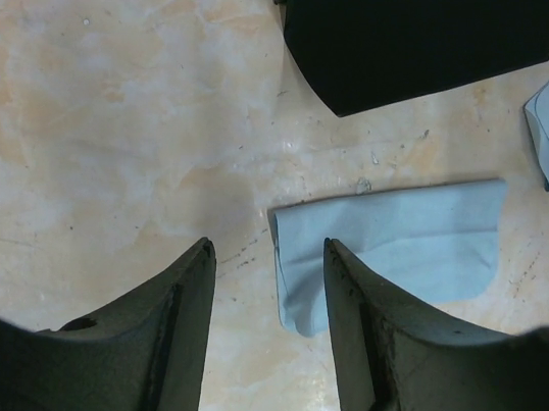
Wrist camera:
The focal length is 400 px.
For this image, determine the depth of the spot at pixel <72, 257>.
16.4 centimeters.
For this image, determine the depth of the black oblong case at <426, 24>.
18.7 centimeters.
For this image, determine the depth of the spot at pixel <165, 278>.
10.4 centimeters.
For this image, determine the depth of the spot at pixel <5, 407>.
3.9 centimeters.
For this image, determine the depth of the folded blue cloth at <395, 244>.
21.1 centimeters.
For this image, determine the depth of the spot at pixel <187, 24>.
16.1 centimeters.
